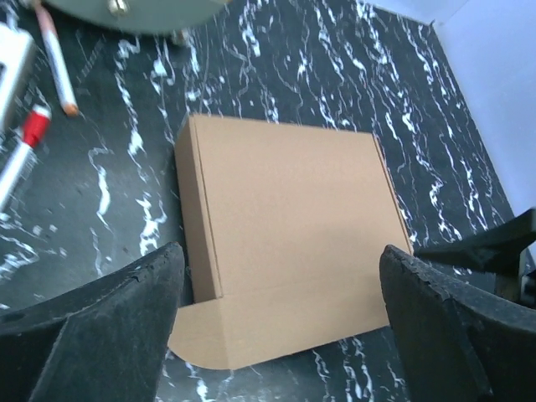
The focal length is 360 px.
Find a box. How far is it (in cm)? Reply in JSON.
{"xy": [291, 217], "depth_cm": 37.4}
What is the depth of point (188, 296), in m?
0.354
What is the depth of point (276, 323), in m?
0.323
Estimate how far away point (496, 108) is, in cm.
79.8
